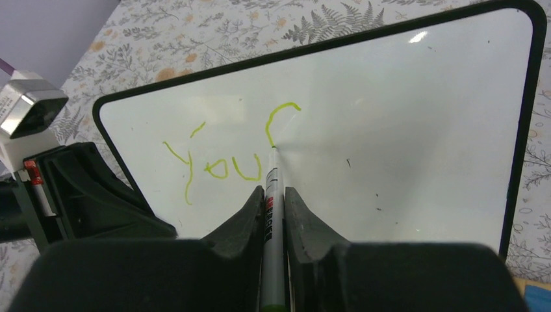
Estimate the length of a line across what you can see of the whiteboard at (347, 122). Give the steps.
Actual span ≈ 29.6 cm
Endpoints: (98, 114), (517, 129)
Span in the image = √((517 - 98)² + (129 - 114)²) = 419 px
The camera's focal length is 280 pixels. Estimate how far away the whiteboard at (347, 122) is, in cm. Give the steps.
Depth = focal length · actual span / span in the image = 280 · 29.6 / 419 = 19.8 cm
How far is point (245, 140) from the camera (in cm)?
20.9
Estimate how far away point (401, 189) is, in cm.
22.0
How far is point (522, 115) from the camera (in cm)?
16.7
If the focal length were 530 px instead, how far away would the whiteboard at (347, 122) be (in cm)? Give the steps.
Depth = focal length · actual span / span in the image = 530 · 29.6 / 419 = 37.4 cm
